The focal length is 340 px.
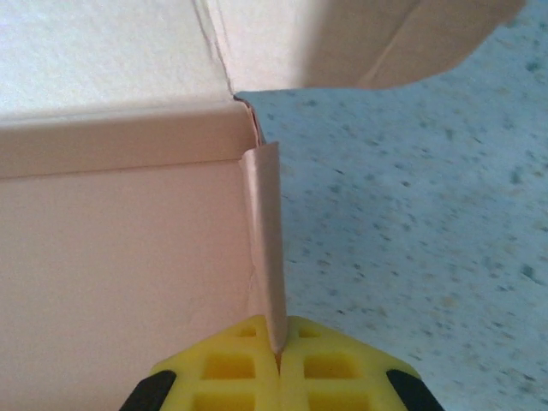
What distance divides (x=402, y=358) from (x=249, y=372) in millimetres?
82

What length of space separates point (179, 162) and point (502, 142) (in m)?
0.110

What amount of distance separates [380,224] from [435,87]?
55 mm

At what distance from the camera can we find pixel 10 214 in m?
0.120

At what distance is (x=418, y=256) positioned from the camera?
0.125m

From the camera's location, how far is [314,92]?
146mm

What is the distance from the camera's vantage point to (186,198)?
0.113 metres

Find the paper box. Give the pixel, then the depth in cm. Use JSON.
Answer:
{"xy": [129, 258], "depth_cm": 11.5}

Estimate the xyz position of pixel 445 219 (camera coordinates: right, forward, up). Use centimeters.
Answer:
(6.2, 12.1, -0.4)

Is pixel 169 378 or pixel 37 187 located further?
pixel 37 187

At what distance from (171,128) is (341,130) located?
0.225 feet

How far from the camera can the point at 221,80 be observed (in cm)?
11.5

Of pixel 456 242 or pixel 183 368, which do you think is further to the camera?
pixel 456 242

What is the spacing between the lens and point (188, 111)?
112 mm

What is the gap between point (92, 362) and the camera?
0.389ft

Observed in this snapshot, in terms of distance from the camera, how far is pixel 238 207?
0.111m

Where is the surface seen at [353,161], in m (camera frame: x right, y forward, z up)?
(0.032, 0.137, 0.019)
